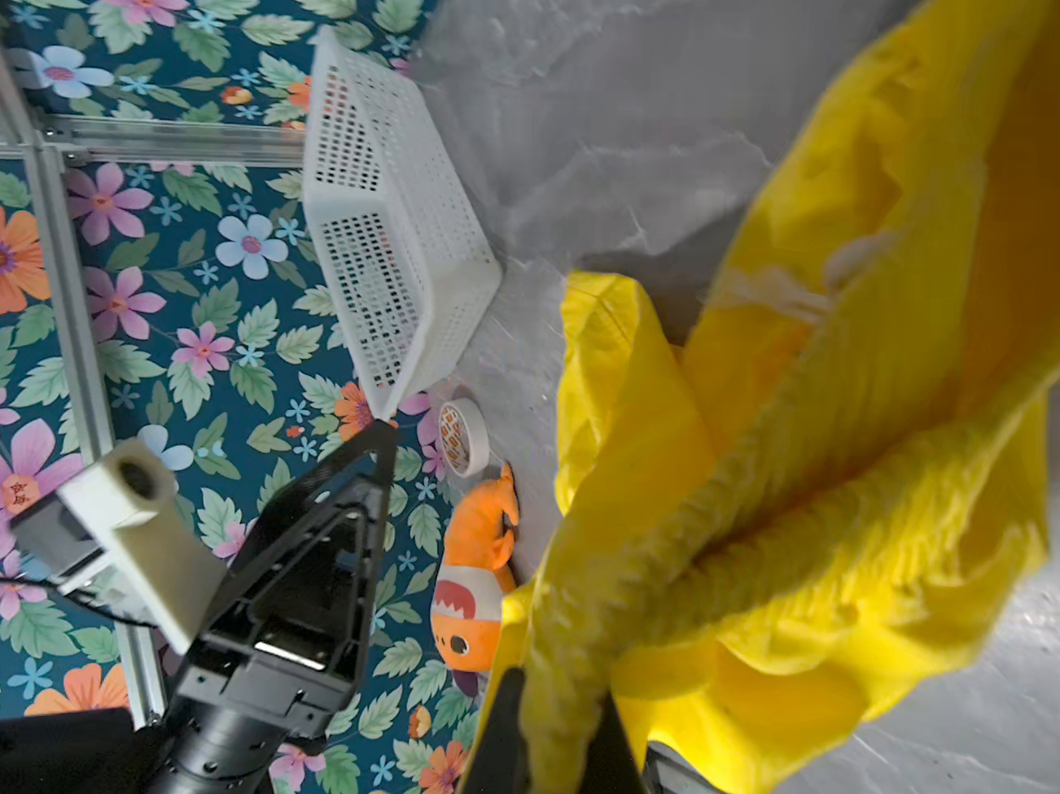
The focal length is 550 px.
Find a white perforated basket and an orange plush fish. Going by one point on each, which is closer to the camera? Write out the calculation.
White perforated basket: at (379, 239), depth ≈ 76.3 cm
Orange plush fish: at (477, 544), depth ≈ 63.3 cm
Compare the depths: 63.3 < 76.3
Closer: orange plush fish
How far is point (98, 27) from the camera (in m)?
0.541
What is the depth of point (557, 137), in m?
0.462
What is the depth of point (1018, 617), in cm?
25.5
